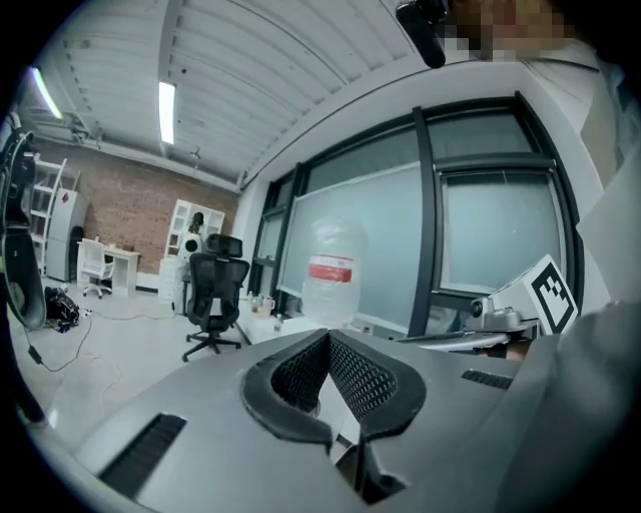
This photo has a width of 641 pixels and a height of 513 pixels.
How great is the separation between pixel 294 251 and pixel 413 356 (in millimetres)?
1830

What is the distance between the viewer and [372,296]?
1.07 m

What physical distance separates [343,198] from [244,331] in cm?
202.3

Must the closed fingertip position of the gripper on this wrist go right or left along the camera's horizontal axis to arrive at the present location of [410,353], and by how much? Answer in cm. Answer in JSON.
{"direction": "right", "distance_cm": 3.6}

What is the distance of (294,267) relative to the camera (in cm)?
179.1

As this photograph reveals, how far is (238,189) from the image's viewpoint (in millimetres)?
3092

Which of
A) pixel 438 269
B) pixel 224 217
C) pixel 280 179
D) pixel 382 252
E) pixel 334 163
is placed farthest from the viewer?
pixel 224 217

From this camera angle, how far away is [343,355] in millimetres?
88

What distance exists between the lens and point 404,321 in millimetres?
874

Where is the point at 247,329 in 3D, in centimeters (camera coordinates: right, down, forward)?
(-99.6, 94.6, 169.3)

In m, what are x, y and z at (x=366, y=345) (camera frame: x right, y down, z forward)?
(0.025, 0.056, 0.084)

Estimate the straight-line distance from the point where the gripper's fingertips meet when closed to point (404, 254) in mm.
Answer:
986

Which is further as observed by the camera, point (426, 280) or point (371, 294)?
point (371, 294)

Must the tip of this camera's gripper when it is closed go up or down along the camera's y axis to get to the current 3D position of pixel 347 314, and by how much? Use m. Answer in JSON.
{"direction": "down", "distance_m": 0.191}

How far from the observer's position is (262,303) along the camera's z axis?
1903 millimetres

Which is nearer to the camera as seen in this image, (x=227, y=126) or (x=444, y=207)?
(x=444, y=207)

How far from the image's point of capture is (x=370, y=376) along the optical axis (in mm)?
63

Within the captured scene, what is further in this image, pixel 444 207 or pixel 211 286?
pixel 211 286

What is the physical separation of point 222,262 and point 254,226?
1.63 meters

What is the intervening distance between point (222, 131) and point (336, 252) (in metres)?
2.73

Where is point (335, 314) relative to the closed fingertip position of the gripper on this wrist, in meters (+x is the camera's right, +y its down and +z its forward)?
(0.028, 0.185, 0.477)

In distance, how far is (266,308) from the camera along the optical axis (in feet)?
5.71

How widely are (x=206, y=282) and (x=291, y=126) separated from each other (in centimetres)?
214.4

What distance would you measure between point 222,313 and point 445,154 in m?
2.18

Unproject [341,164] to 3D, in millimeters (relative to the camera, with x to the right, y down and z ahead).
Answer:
(175, -1063, 1622)

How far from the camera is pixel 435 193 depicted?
0.78 m

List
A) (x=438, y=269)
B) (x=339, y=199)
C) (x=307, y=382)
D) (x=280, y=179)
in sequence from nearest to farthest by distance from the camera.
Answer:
1. (x=307, y=382)
2. (x=438, y=269)
3. (x=339, y=199)
4. (x=280, y=179)
